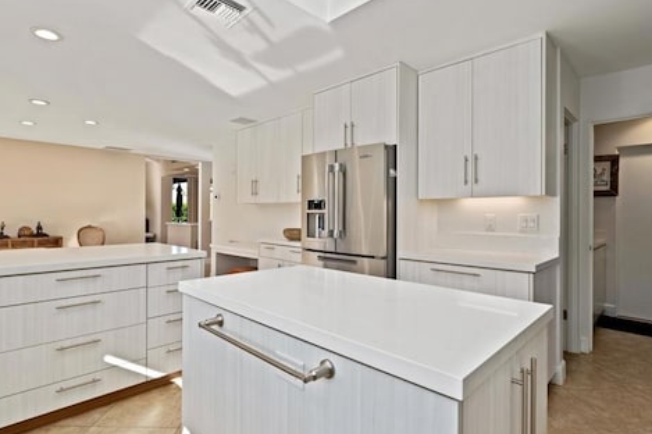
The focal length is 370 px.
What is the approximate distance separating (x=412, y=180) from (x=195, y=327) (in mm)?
2165

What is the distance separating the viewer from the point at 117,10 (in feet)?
6.82

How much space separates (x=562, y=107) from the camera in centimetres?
275

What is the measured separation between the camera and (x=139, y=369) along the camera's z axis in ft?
7.38

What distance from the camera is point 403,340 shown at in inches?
33.1

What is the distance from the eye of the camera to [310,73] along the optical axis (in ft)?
10.1

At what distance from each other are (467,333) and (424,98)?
250cm

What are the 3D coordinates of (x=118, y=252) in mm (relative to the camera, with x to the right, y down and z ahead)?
(-1392, 236, 2381)

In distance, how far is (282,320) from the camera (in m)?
0.99

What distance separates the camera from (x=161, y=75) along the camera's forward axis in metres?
3.04

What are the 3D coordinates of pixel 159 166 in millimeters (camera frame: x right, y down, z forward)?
(-4487, -1364, 9552)

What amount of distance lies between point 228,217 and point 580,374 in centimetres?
448

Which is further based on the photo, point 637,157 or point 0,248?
point 0,248

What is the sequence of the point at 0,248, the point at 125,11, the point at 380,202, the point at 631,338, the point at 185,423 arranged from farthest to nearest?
the point at 0,248 > the point at 631,338 > the point at 380,202 > the point at 125,11 > the point at 185,423

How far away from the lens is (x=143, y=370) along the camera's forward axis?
89.3 inches

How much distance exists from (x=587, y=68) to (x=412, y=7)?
1.91 m

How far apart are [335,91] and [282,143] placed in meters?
1.26

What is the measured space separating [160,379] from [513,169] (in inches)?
109

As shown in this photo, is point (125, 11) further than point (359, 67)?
No

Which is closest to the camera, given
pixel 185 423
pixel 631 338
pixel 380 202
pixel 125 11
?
pixel 185 423

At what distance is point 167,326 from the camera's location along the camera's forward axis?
239cm

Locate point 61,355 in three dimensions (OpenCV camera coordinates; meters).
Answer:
(-1.46, 0.76, 1.95)

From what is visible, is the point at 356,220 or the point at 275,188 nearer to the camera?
the point at 356,220
